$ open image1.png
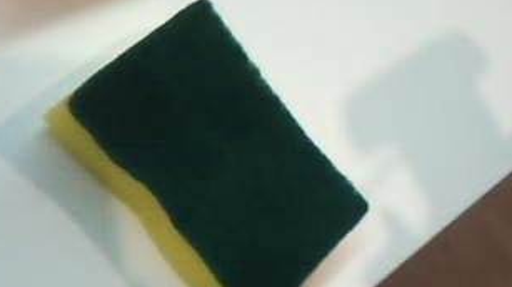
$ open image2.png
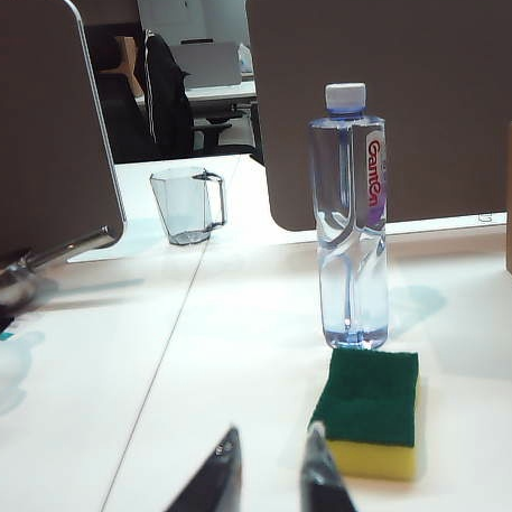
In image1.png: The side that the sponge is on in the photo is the left.
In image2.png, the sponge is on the right.
